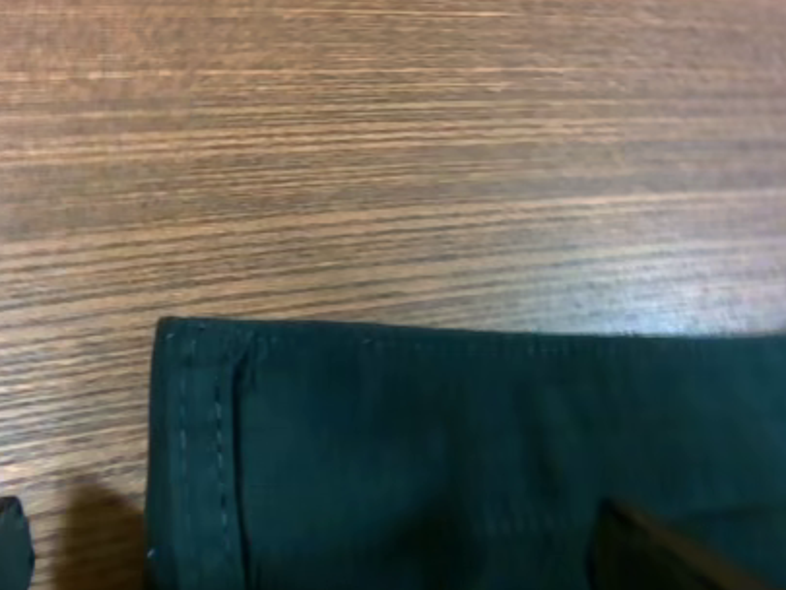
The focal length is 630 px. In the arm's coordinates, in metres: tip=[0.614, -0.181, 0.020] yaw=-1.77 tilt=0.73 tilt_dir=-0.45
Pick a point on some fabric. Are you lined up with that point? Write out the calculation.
Fabric: pixel (389, 462)
Going straight down, the gripper lands at: (282, 516)
Error right in the picture ≈ 0.022 m
Error up in the picture ≈ 0.009 m
Picture right, in the arm's axes = (cos(yaw), sin(yaw)) = (cos(-1.77), sin(-1.77)) = (-0.198, -0.980)
Picture up, in the arm's axes = (-sin(yaw), cos(yaw)) = (0.980, -0.198)
Move = error right × picture right + error up × picture up = 0.022 × (-0.198, -0.980) + 0.009 × (0.980, -0.198) = (0.004, -0.023) m
New position = tip + move = (0.614, -0.181) + (0.004, -0.023) = (0.618, -0.204) m
Distance to move = √(0.004² + (-0.023)²) = 0.023 m
Lined up (within 0.02 m)? 0.023 ≥ 0.02, so no
